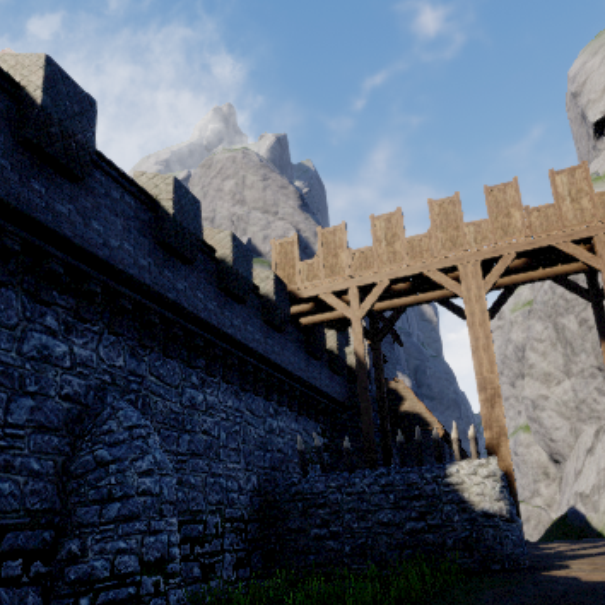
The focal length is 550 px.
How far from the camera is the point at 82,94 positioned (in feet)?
38.4

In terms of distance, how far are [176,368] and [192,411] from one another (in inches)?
49.1

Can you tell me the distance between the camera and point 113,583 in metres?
9.12

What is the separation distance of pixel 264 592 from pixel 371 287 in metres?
11.7

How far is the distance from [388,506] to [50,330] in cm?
1035

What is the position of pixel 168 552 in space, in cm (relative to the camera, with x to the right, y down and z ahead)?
(-257, 483, 1003)

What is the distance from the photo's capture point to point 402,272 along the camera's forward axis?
1905 centimetres

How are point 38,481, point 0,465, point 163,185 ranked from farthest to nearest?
point 163,185
point 38,481
point 0,465

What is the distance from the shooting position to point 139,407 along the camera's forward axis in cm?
1255

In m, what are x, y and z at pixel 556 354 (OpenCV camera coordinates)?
(24.88, 5.31, 52.38)

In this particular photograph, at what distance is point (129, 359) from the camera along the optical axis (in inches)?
497

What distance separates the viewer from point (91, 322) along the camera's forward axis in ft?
37.8

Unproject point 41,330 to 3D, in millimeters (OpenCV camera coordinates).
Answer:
(-4872, 599, 10471)

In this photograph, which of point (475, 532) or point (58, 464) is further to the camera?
point (475, 532)

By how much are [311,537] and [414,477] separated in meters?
3.67

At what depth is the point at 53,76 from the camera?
11.0 metres

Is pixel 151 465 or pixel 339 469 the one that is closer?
pixel 151 465

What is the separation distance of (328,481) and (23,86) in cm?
1275

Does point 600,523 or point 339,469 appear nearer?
point 339,469

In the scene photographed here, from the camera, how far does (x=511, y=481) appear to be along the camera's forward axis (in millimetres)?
15371

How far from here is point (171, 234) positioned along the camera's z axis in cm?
1398

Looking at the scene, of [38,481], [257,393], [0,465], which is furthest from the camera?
[257,393]

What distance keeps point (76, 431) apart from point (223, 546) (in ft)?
20.0
